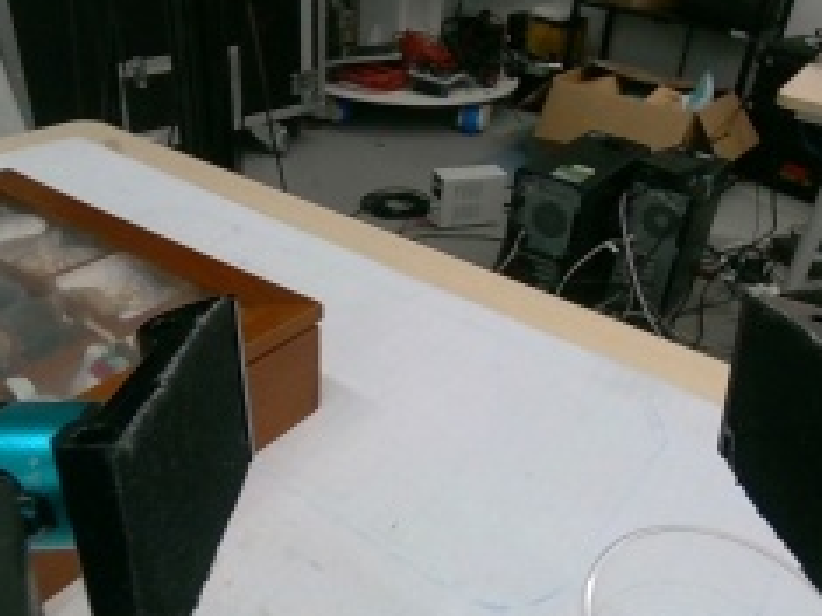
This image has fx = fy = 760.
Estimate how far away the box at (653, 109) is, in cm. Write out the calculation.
Real span ≈ 64.1 cm
Edges: (546, 99), (745, 119)
Apparent span = √((745 − 546)² + (119 − 99)²) = 200 px
Distance from the camera = focal length × real span / apparent span = 760 × 64.1 / 200 = 243.6 cm
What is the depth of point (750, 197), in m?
2.510
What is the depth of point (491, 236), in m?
2.206
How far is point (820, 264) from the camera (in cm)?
204.8
